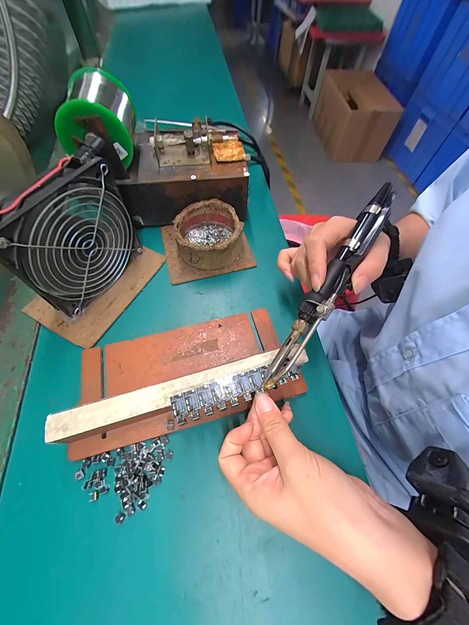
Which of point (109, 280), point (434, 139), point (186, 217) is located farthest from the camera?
point (434, 139)

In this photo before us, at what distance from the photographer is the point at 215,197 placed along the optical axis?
0.31 metres

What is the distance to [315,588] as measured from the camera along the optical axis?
17.6 centimetres

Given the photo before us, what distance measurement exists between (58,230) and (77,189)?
38mm

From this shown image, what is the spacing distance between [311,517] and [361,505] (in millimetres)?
30

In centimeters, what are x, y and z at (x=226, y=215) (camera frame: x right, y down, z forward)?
(-1.0, -12.8, 32.5)

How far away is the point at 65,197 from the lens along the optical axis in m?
0.20

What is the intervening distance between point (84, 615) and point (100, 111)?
39.8 centimetres

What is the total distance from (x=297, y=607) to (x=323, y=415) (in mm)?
133

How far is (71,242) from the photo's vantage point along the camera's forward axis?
227 millimetres

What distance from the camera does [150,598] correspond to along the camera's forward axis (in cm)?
17.5

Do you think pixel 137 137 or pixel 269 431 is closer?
pixel 269 431

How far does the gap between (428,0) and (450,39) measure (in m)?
0.29

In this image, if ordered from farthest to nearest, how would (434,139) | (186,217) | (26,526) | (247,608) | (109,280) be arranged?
(434,139), (186,217), (109,280), (26,526), (247,608)

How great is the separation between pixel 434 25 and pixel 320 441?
2.25 m

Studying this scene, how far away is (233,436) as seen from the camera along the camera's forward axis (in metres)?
0.20

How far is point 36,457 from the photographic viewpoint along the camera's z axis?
0.704 feet

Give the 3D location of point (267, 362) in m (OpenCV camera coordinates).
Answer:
(0.029, 0.044, 0.219)

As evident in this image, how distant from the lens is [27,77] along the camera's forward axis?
0.39 m

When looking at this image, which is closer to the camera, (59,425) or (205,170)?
(59,425)

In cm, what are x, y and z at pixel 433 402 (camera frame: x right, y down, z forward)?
(15.8, 7.1, 19.5)

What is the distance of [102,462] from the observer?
8.32 inches
